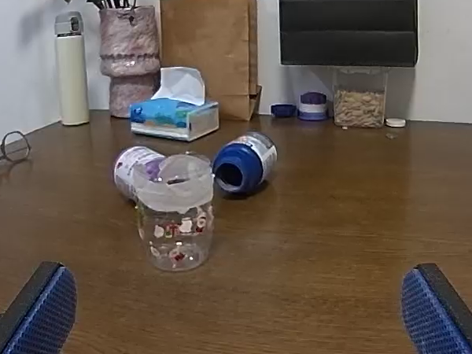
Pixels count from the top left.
Which is it for the blue bottle to reach the tissue box @ (169, 119): farther from the camera, or closer to it?
Farther
From this view, does the blue bottle appear wider than 10 centimetres? (yes/no)
No
To get to the tissue box @ (169, 119), must the blue bottle move right or left in the picture?
Left
